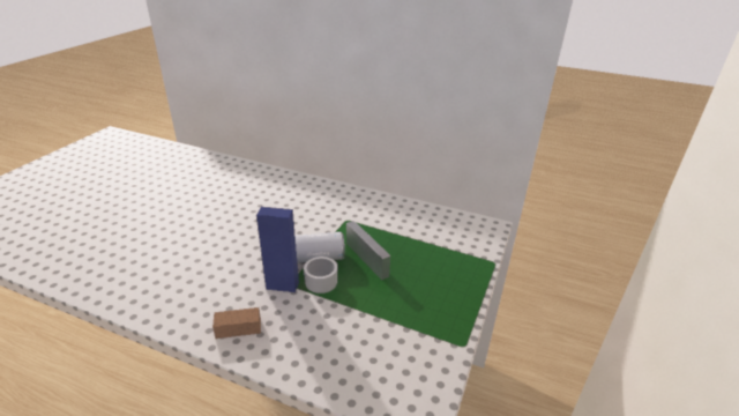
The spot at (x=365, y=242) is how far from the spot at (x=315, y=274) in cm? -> approx. 11.1 cm
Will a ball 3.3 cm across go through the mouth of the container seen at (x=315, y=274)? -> yes
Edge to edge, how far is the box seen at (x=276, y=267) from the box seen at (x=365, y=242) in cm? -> approx. 13.5 cm
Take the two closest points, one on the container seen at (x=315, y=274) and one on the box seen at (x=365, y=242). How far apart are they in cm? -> approx. 6.8 cm
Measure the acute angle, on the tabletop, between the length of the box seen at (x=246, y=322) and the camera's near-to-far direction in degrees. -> approx. 78 deg
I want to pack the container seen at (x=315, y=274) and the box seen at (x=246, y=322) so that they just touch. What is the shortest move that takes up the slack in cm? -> approx. 10.2 cm
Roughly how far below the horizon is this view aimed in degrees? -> approx. 33 deg
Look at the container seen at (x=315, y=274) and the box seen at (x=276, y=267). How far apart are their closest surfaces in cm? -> approx. 1.1 cm
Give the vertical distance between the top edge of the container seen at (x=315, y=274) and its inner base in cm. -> approx. 3.0 cm
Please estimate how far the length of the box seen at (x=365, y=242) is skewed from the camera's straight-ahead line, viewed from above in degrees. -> approx. 34 deg
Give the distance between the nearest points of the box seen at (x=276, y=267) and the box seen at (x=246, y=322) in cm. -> approx. 6.9 cm
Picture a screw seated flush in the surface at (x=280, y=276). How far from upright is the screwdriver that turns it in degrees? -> approx. 90 deg
